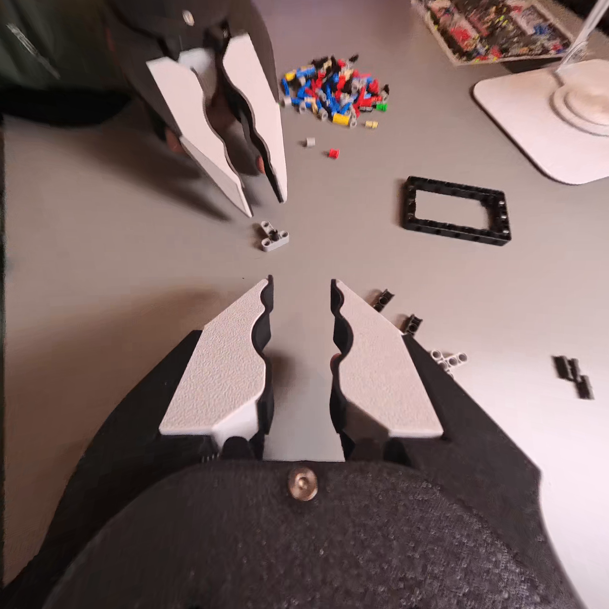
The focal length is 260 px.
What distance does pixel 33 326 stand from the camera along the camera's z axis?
17.5cm

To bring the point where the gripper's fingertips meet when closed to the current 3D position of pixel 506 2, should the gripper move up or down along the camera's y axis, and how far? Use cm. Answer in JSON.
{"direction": "up", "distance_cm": 44.3}

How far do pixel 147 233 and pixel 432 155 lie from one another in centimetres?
27.6

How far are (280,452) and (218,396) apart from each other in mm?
106

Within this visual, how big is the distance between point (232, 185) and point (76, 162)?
17.0cm

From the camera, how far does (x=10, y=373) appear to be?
0.533 ft

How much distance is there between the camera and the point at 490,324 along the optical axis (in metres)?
0.19

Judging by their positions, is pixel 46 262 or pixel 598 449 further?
pixel 46 262

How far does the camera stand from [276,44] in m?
0.32

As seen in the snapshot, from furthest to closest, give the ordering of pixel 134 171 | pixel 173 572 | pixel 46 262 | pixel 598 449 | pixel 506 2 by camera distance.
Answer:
pixel 506 2, pixel 134 171, pixel 46 262, pixel 598 449, pixel 173 572

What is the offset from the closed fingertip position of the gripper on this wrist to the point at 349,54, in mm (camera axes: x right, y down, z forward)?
(56, -298, 167)

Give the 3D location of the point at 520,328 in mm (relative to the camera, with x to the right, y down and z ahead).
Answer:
(161, 18, 191)

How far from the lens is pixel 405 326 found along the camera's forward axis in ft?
0.60

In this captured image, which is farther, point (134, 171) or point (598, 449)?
point (134, 171)

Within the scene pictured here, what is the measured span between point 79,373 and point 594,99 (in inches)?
21.87

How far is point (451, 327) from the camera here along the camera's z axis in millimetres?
189

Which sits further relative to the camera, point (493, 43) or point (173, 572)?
point (493, 43)

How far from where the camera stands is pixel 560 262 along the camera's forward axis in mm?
215

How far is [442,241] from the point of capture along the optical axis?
0.715 ft

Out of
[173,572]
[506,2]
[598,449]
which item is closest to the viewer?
[173,572]

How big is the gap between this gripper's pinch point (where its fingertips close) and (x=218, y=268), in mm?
82

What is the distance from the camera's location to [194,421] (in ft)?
0.21

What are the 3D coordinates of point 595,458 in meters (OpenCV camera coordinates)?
(0.183, 0.097, 0.161)

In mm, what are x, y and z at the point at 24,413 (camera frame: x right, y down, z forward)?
(-170, 66, 155)

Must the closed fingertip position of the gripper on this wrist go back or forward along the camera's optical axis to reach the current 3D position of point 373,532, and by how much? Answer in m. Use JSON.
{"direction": "back", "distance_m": 0.109}

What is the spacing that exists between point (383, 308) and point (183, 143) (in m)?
0.18

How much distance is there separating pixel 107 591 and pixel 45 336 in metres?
0.20
